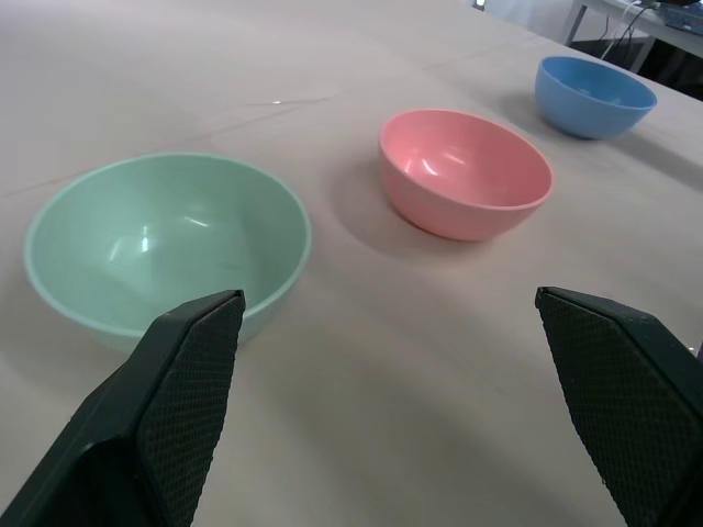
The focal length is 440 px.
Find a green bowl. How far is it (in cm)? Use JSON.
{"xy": [147, 235], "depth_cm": 26.5}
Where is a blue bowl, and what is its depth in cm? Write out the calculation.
Location: (589, 99)
Endpoints: (536, 87), (646, 113)
Apparent size = √((646 - 536)² + (113 - 87)²) = 113 px
Real size ≈ 11.4 cm
Distance = focal length × real size / apparent size = 440 × 11.4 / 113 = 44.4 cm
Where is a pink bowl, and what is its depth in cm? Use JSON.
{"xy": [462, 176], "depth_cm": 37.2}
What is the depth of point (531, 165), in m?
0.33
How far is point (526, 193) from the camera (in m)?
0.32
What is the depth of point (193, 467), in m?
0.07
